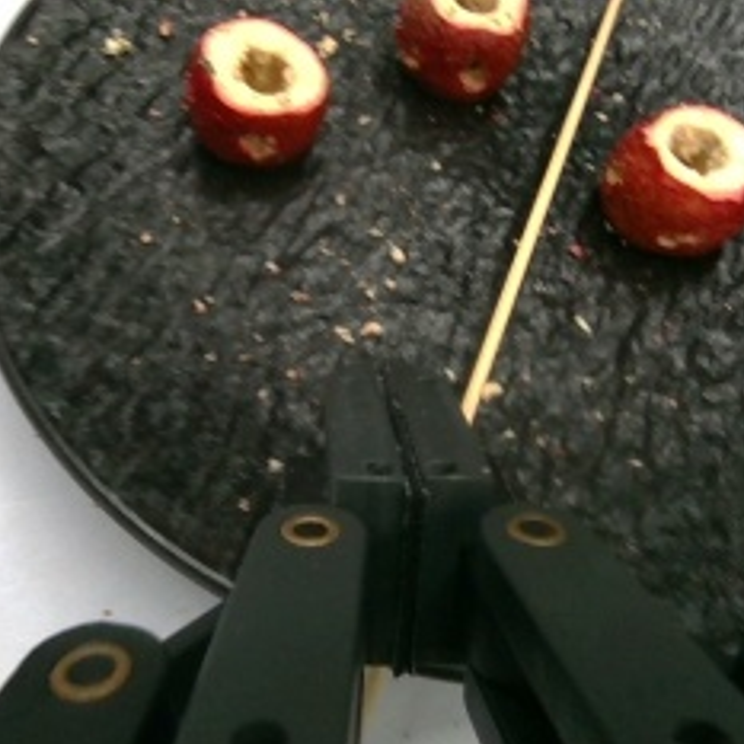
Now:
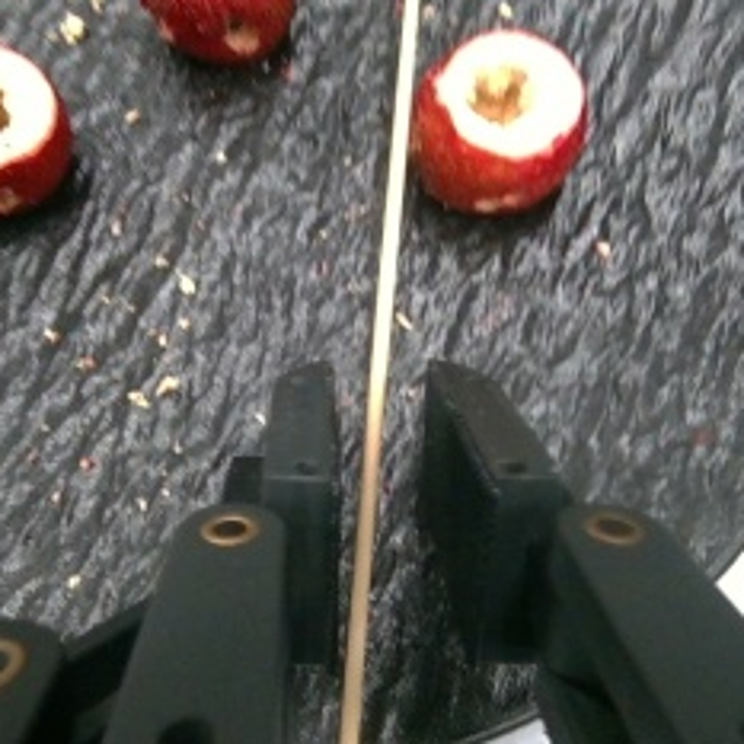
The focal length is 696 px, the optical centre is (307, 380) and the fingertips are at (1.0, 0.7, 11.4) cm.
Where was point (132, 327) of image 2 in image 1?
[344, 277]
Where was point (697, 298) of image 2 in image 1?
out of view
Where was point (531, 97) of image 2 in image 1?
[725, 158]
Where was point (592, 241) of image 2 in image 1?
out of view
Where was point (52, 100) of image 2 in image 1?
[323, 80]
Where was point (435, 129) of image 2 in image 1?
[641, 165]
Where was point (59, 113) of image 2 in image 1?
[326, 91]
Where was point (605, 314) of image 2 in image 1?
out of view
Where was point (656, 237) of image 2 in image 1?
out of view
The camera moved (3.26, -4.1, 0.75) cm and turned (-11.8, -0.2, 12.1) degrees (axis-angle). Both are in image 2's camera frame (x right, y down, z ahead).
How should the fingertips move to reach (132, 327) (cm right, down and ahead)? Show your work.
Match in image 1: (344, 277)
Lens distortion: small
Without the rotation = (344, 277) rotated by (11.8, 0.2, -12.1) degrees = (309, 119)
Disparity in y = 119 - 327 = -208 px
Pixels from centre = 119 - 380 = -261 px
Depth = (focal length * move down - pixels from centre * move ahead) / disparity = (696 * (-4.1) - (-261) * 0.75) / (-208) = (-2853.6 - (-195.75)) / (-208) = -2657.85 / (-208) = 12.8 cm
Right of the camera = (x - centre x) * depth / focal length = (132 - 307) * 12.8 / 696 = -3.2 cm
Down from the camera = (y - centre y) * depth / focal length = (327 - 380) * 12.8 / 696 = -1.0 cm
From the fingertips = (right, down, depth) - fingertips = (-3.2, -1.0, 12.8) - (1.0, 0.7, 11.4) = (-4.2, -1.7, 1.4) cm
Between the fingers? no
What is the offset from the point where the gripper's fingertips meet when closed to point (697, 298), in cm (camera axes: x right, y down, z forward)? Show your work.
Match in image 1: out of view, so can't triangulate
Depth ~ 12.2 cm
Right of the camera = (x - centre x) * depth / focal length = (697 - 307) * 12.2 / 696 = 6.8 cm
Down from the camera = (y - centre y) * depth / focal length = (298 - 380) * 12.2 / 696 = -1.4 cm
From the fingertips = (right, down, depth) - fingertips = (6.8, -1.4, 12.2) - (1.0, 0.7, 11.4) = (5.8, -2.1, 0.8) cm
Between the fingers? no
